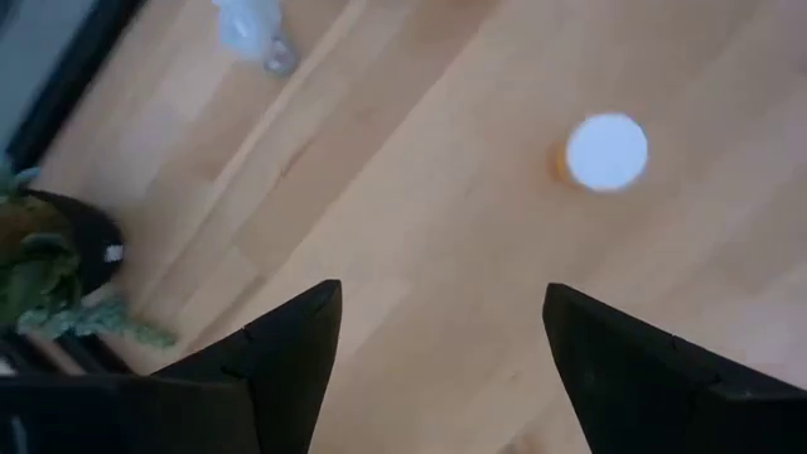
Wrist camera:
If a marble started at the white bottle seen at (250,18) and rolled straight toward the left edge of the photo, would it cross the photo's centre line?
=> No.
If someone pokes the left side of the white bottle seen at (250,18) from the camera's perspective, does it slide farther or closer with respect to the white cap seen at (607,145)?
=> Closer.
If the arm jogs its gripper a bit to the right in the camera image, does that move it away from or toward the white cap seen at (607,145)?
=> Toward.
